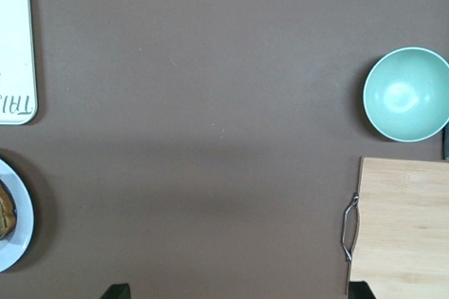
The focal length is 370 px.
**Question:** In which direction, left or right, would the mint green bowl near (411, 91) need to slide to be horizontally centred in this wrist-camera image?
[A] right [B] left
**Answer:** [B]

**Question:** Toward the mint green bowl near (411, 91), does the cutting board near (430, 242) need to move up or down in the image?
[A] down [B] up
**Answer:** [B]

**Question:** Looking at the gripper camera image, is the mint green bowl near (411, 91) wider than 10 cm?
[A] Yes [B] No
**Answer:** [A]

